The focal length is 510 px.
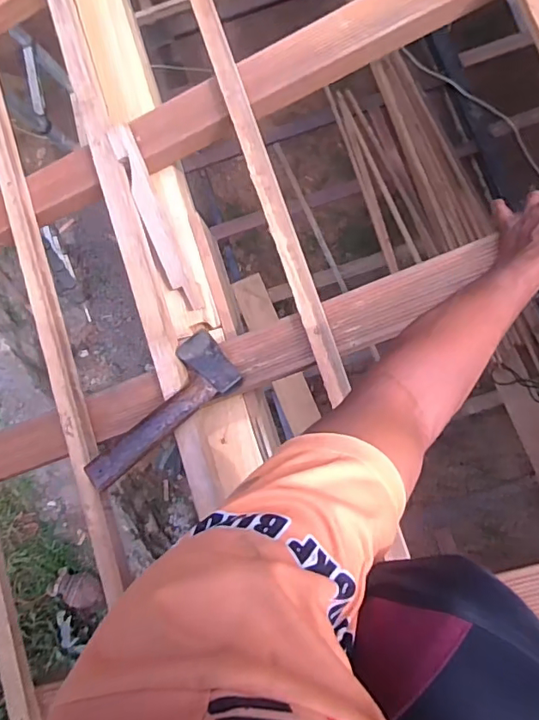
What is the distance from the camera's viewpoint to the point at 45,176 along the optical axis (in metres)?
0.780

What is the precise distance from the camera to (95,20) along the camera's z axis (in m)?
0.851

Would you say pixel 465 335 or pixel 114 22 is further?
pixel 114 22

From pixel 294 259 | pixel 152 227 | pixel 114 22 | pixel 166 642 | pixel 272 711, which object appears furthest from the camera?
pixel 114 22

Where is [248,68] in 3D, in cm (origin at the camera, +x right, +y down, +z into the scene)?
(-2.9, -40.3, 70.2)

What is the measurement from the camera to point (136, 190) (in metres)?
0.731

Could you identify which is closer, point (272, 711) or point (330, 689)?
point (272, 711)

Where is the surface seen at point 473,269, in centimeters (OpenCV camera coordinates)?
(24.9, -11.1, 62.0)

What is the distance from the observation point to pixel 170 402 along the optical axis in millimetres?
652

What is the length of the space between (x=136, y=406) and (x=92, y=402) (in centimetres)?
6.2

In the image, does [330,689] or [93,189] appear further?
[93,189]

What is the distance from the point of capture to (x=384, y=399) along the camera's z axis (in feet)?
1.271

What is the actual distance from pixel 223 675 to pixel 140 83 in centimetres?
86.1

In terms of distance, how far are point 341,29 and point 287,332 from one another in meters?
0.410

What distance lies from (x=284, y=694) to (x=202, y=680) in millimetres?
31

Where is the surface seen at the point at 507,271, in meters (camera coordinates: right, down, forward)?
(0.230, -0.085, 0.491)

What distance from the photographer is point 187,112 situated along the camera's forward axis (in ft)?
2.385

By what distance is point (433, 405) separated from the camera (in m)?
0.413

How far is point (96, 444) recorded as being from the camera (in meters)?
0.719

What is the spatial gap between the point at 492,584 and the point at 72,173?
780 millimetres

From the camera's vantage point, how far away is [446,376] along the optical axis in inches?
16.58

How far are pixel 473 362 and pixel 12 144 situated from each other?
76.7 centimetres

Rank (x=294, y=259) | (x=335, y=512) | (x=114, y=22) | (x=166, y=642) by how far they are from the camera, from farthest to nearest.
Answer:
(x=114, y=22) → (x=294, y=259) → (x=335, y=512) → (x=166, y=642)
